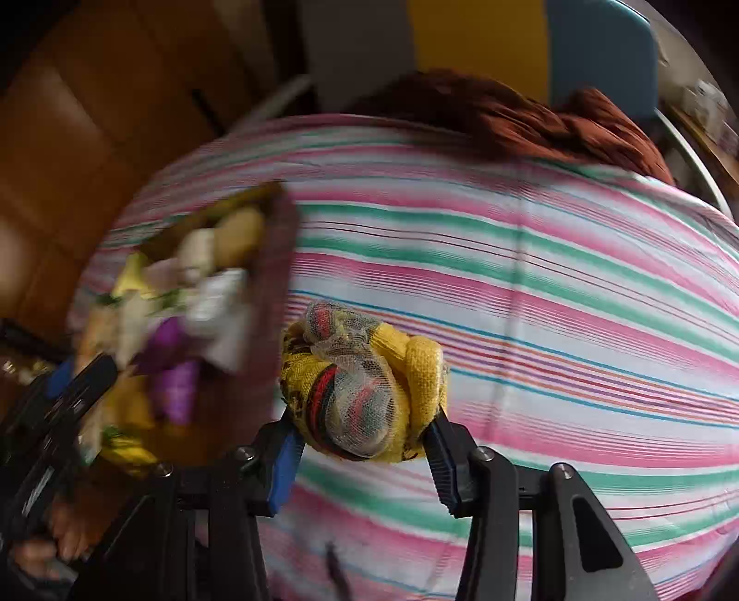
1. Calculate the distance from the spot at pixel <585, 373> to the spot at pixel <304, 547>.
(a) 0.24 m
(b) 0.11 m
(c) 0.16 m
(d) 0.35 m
(a)
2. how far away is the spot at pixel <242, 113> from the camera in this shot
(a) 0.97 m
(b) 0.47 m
(a)
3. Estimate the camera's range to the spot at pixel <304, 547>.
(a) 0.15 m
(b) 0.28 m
(a)
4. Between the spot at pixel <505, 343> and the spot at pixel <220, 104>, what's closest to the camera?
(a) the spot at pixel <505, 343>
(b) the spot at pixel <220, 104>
(a)
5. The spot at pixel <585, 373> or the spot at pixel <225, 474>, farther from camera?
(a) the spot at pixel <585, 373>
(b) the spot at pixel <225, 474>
(a)
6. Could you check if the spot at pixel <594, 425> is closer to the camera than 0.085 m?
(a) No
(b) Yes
(a)
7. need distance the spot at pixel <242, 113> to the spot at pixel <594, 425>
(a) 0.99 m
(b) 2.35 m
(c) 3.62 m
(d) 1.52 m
(d)
